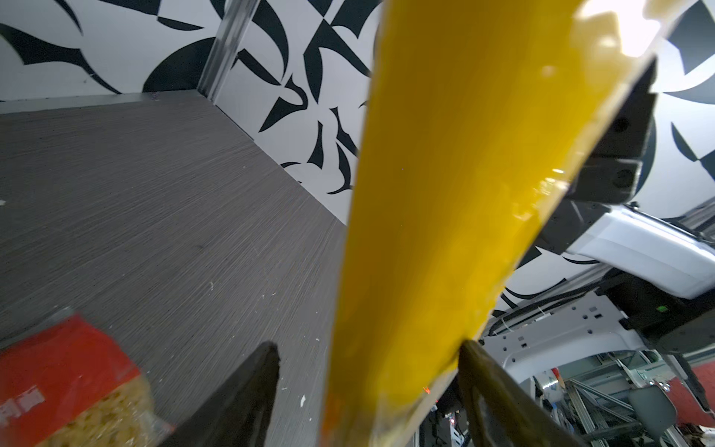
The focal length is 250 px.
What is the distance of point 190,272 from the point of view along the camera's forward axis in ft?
1.100

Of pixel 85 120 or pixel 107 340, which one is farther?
pixel 85 120

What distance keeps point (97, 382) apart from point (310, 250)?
1.114 ft

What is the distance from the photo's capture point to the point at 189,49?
532 millimetres

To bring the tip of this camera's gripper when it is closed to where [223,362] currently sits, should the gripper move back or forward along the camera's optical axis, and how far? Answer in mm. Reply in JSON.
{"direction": "forward", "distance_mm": 205}

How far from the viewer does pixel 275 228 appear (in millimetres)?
487

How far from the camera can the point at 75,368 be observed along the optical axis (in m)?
0.199

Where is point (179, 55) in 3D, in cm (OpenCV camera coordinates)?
(-38.7, -31.1, 52.0)

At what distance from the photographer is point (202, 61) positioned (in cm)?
58.2

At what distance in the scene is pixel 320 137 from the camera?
65.5cm

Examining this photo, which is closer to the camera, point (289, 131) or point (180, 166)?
point (180, 166)

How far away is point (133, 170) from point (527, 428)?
50.2 centimetres

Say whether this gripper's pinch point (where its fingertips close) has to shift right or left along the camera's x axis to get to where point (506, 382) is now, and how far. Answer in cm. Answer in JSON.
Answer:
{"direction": "right", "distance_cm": 4.0}

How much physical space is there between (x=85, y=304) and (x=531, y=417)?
37.7cm

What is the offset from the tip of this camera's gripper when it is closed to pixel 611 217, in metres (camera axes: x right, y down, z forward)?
(0.233, -0.048, 0.139)

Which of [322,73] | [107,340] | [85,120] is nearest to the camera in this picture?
[107,340]

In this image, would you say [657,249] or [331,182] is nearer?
[657,249]

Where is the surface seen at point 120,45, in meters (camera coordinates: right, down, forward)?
(-0.404, -0.263, 0.412)

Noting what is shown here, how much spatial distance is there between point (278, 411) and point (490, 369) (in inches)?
13.05

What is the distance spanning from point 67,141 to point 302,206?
1.212 feet

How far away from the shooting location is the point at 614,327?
318 millimetres

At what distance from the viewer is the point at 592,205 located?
220 millimetres

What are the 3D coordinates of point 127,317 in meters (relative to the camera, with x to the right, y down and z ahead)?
(-0.254, 0.103, 0.267)

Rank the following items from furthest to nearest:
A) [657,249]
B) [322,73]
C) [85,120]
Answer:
[322,73], [85,120], [657,249]

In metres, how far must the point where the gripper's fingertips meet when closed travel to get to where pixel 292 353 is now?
0.318

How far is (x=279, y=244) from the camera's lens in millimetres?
470

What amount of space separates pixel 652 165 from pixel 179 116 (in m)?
0.993
